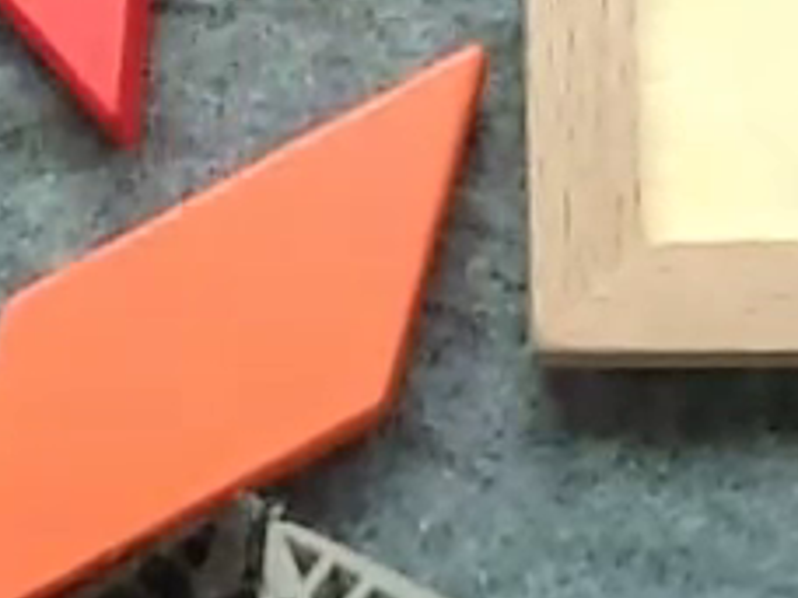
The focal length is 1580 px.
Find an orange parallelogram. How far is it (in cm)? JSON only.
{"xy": [194, 358], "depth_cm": 13.8}
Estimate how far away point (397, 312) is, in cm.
13.7
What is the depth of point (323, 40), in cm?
15.2
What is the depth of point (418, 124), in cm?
14.1
